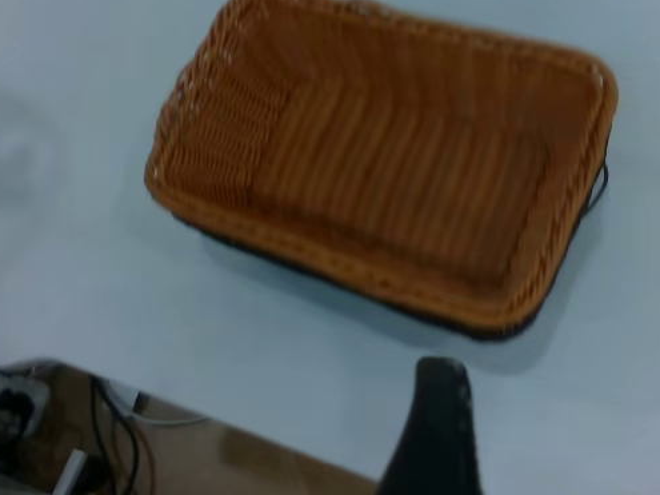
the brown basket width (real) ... 19.7 centimeters.
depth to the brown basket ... 64.8 centimeters.
